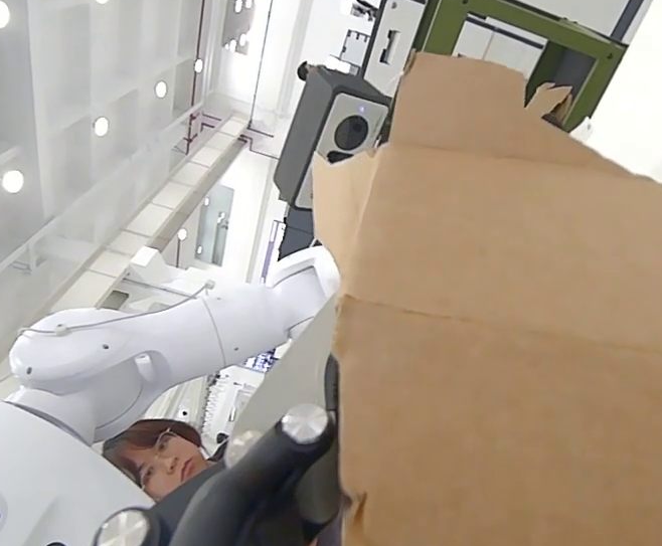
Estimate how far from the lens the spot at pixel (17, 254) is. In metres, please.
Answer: I'd estimate 5.622 m.
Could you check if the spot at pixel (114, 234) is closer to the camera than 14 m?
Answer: yes
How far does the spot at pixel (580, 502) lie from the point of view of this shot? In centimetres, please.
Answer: Close to 5.7 cm.
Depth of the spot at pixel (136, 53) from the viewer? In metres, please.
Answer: 6.667 m or so.
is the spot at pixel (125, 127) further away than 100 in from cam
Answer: yes
